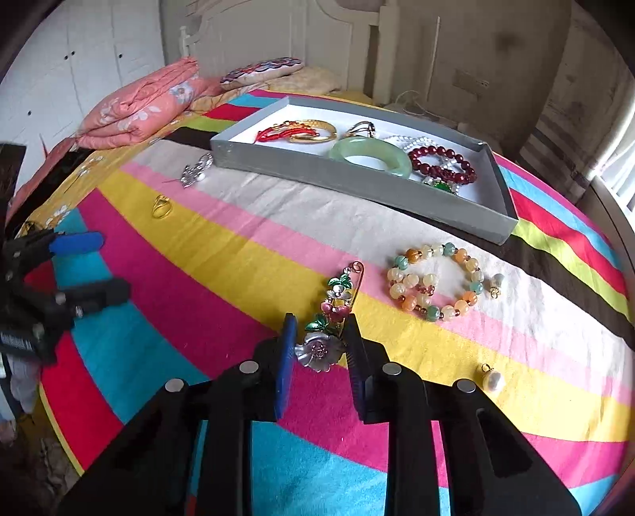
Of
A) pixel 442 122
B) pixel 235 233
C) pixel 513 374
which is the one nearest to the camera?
pixel 513 374

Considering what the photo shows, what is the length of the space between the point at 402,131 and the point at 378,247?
0.679ft

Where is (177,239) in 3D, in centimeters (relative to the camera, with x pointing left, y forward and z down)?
(11.2, 17.0, -1.8)

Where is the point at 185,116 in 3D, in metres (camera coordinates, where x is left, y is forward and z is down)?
(0.615, 0.855, -0.672)

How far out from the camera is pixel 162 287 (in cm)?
14.3

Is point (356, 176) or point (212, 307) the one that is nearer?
point (212, 307)

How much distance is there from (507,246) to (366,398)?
0.194 meters

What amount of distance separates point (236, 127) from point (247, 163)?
0.209 feet

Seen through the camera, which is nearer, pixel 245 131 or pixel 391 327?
pixel 391 327

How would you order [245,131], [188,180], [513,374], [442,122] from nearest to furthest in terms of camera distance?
[513,374]
[188,180]
[245,131]
[442,122]

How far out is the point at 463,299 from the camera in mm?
137

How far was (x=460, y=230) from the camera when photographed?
0.588ft

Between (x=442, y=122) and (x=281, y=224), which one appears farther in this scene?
(x=442, y=122)

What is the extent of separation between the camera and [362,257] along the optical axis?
0.529 ft

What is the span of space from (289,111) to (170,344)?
1.075 feet

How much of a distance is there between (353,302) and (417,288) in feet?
0.137

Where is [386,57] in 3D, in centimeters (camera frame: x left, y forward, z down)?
(-28.4, 73.1, -86.3)

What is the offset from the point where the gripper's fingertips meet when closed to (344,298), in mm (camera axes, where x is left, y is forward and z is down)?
(-13, 7, -16)

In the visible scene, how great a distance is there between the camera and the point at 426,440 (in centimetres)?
4.5

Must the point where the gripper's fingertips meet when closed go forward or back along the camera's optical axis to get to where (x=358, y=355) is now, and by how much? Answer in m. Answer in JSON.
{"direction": "back", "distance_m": 0.043}

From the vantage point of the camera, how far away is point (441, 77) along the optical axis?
0.708 meters

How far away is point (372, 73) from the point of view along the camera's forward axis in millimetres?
830

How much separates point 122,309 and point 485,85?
1.218 meters

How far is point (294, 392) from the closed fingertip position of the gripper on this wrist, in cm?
3.7

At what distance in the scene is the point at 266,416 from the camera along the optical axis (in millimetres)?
64

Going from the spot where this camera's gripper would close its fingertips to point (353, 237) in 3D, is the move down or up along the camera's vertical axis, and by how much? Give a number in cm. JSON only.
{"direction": "up", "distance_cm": 5.4}

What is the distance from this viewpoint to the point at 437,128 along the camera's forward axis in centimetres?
25.8
